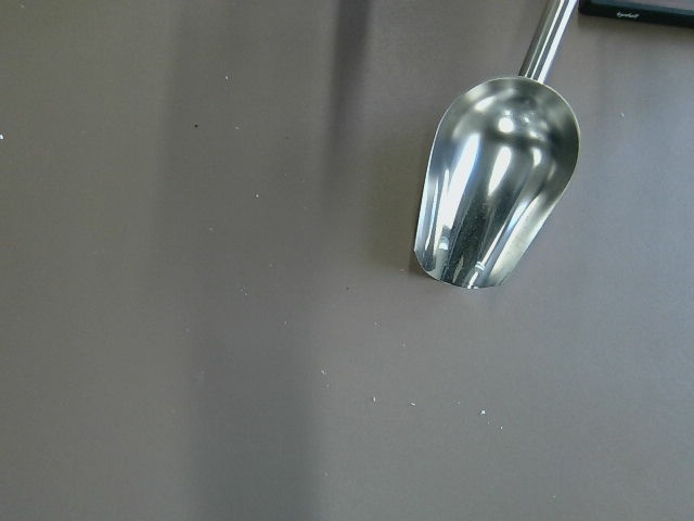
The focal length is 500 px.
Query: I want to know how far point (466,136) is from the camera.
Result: 345 mm from the camera.
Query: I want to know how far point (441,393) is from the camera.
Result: 369 mm from the camera.
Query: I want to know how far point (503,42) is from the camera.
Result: 375 mm from the camera.
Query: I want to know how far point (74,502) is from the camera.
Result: 371 mm from the camera.
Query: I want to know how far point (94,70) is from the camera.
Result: 380 mm from the camera.
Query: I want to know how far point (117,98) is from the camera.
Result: 379 mm from the camera.
